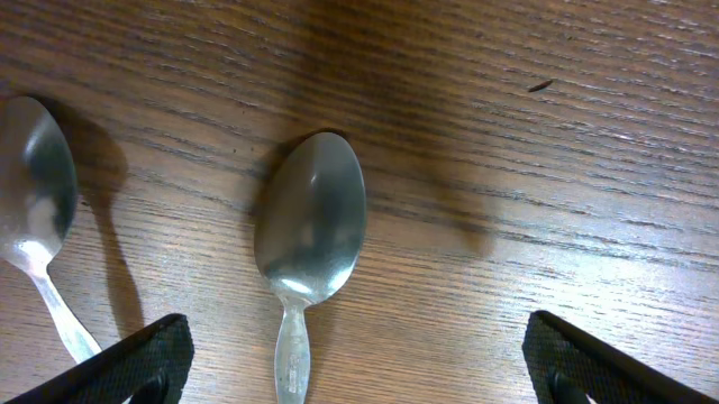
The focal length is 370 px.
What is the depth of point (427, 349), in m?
0.124
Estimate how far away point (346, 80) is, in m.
0.085
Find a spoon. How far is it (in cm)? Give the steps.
Pixel: (312, 217)
Edge pixels: (255, 252), (345, 280)
Apparent size = √((345 - 255)² + (280 - 252)²) = 94 px
Real size ≈ 2.5 cm
Depth = focal length · real size / apparent size = 370 · 2.5 / 94 = 9.8 cm
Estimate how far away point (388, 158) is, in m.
0.094
